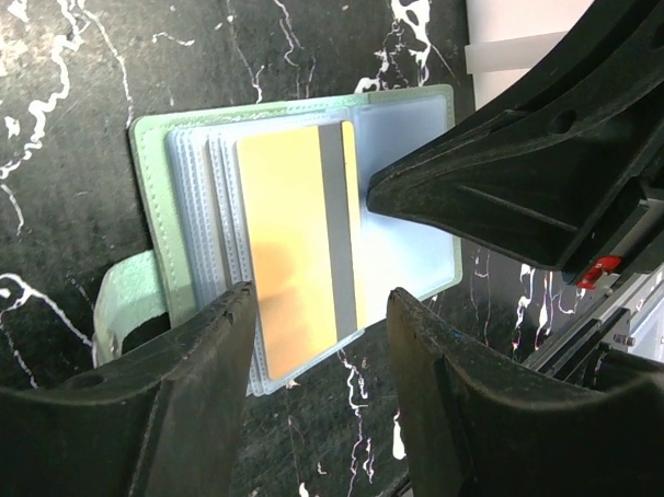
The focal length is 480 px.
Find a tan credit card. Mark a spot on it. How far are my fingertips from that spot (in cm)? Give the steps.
Where the fingertips would meet: pixel (319, 295), depth ≈ 14.9 cm
Tan credit card: pixel (298, 165), depth ≈ 16.7 cm
Forward = object depth - fingertip depth = 16.7 - 14.9 = 1.8 cm
Right of the fingertips ≈ -0.8 cm
Down from the fingertips ≈ -4.3 cm
Straight-line distance = √(forward² + right² + down²) = √(1.8² + (-0.8)² + (-4.3)²) = 4.7 cm
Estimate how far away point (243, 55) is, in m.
0.161
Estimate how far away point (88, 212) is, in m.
0.135
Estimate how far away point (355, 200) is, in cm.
18.9
